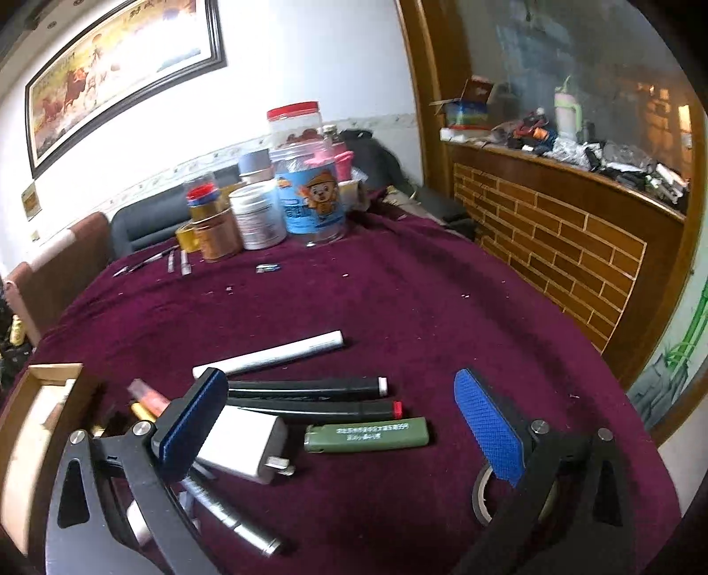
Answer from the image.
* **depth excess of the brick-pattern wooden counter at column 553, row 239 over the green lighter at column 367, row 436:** 468 mm
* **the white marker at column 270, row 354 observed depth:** 226 mm
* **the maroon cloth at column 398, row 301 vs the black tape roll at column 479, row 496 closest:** The black tape roll
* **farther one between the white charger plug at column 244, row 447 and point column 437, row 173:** Point column 437, row 173
